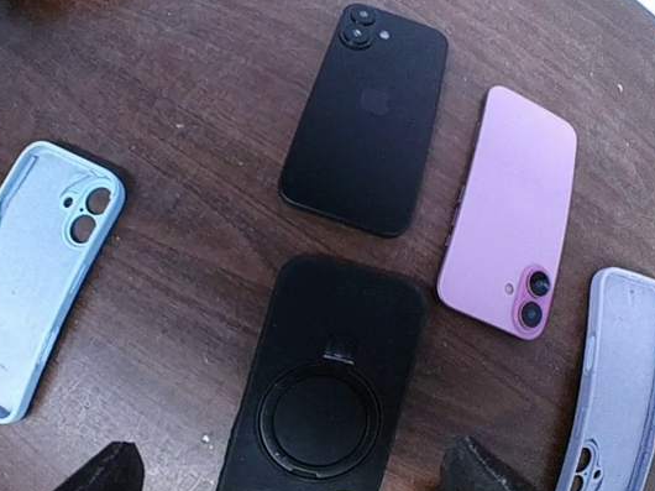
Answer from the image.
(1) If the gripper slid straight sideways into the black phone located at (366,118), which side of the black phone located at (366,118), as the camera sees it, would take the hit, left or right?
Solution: left
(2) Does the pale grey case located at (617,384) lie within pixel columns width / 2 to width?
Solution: yes
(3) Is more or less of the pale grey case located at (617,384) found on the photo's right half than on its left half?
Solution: more
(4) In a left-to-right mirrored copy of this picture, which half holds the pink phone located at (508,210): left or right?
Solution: left
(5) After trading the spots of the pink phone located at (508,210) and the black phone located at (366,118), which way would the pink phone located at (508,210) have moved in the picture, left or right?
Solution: left
